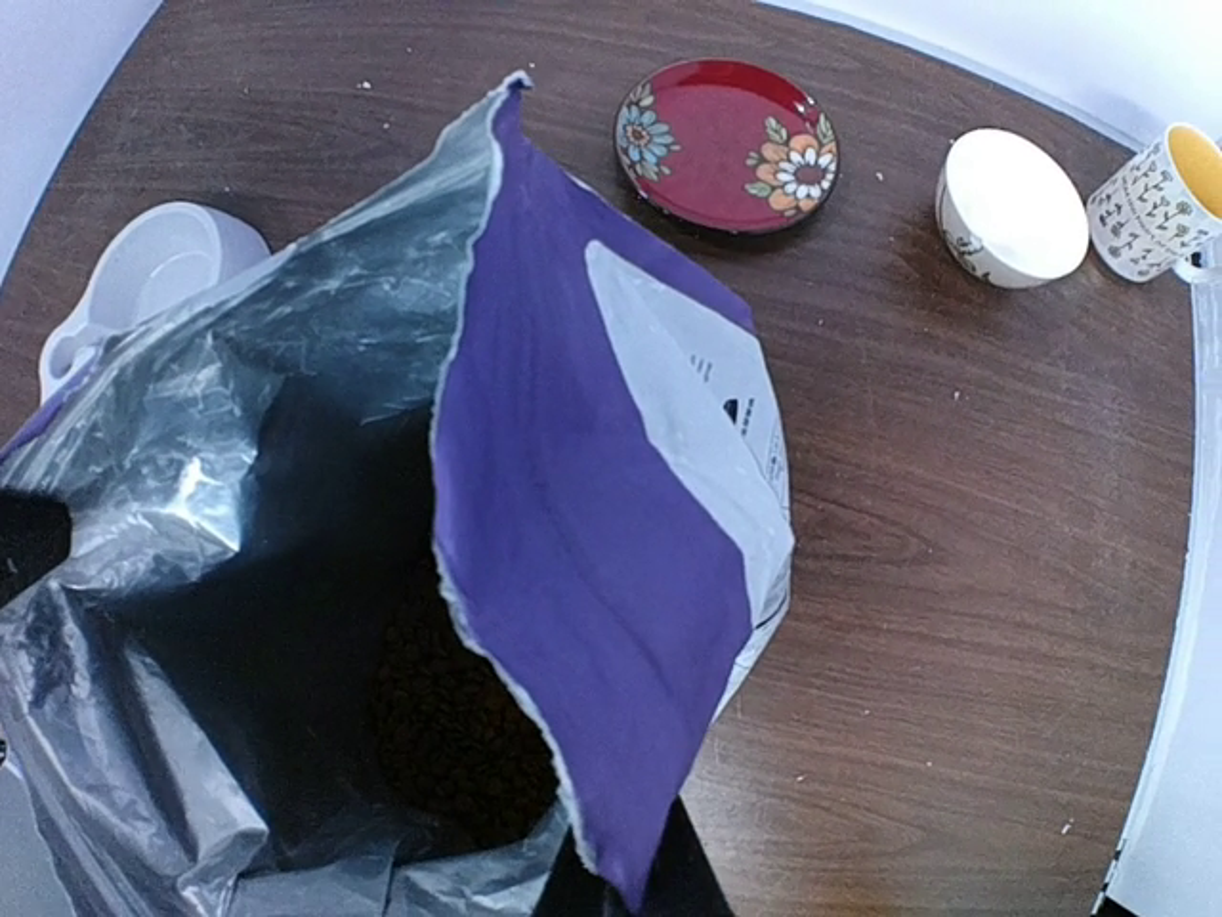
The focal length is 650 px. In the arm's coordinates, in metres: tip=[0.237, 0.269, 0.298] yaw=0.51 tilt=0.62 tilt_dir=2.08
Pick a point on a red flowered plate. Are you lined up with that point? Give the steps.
Red flowered plate: at (722, 144)
Spot straight below the gripper: (633, 647)
Offset right in the picture ≈ 0.072 m
Offset up in the picture ≈ 0.336 m
Picture right, in the arm's axes = (cos(yaw), sin(yaw)) = (cos(0.51), sin(0.51)) = (0.873, 0.488)
Picture up, in the arm's axes = (-sin(yaw), cos(yaw)) = (-0.488, 0.873)
Move = offset right * picture right + offset up * picture up = 0.072 * (0.873, 0.488) + 0.336 * (-0.488, 0.873) = (-0.101, 0.328) m
Goal = tip + move = (0.237, 0.269) + (-0.101, 0.328) = (0.136, 0.597) m
Distance to move = sqrt((-0.101)^2 + 0.328^2) = 0.343 m
Lined up (within 0.02 m)? 0.343 >= 0.02, so no
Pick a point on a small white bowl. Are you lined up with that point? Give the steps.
Small white bowl: at (1012, 214)
Spot straight below the gripper: (633, 647)
Offset right in the picture ≈ 0.260 m
Offset up in the picture ≈ 0.259 m
Picture right, in the arm's axes = (cos(yaw), sin(yaw)) = (cos(0.51), sin(0.51)) = (0.873, 0.488)
Picture up, in the arm's axes = (-sin(yaw), cos(yaw)) = (-0.488, 0.873)
Move = offset right * picture right + offset up * picture up = 0.260 * (0.873, 0.488) + 0.259 * (-0.488, 0.873) = (0.101, 0.353) m
Goal = tip + move = (0.237, 0.269) + (0.101, 0.353) = (0.338, 0.622) m
Distance to move = sqrt(0.101^2 + 0.353^2) = 0.367 m
Lined up (within 0.02 m)? 0.367 >= 0.02, so no
